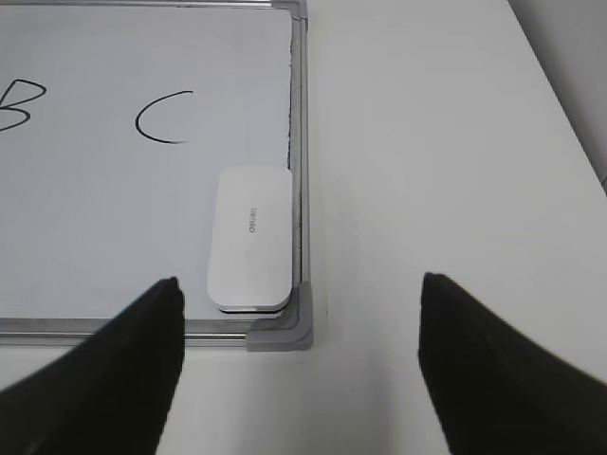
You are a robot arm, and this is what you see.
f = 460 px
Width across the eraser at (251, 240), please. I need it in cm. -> About 6.1 cm.
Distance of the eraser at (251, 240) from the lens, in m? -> About 0.355 m.
